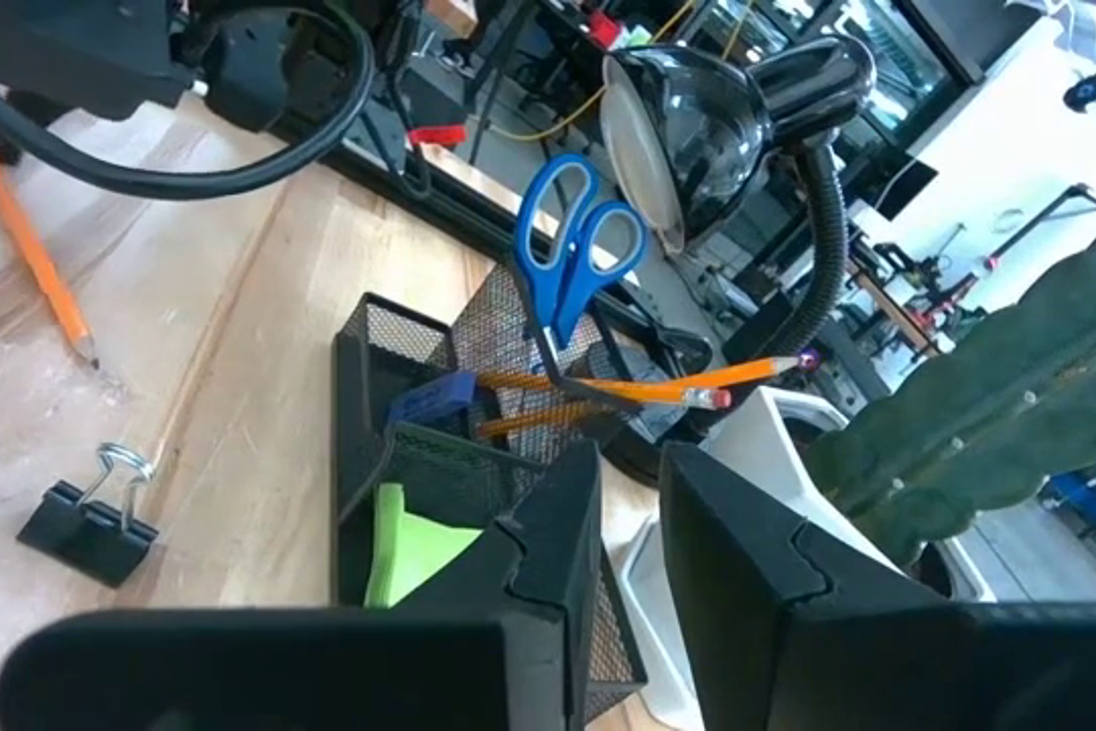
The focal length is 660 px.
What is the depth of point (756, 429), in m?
0.308
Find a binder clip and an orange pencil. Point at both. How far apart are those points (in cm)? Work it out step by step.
Binder clip: at (88, 535), depth ≈ 19.9 cm
Orange pencil: at (11, 214), depth ≈ 27.9 cm
Difference in the image plane ≈ 14.9 cm
Depth difference = 27.9 − 19.9 = 8.0 cm
Total distance = √(difference in the image plane² + depth difference²) = √(14.9² + 8.0²) = 16.9 cm
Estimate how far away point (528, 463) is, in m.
0.304
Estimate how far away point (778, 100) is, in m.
0.386
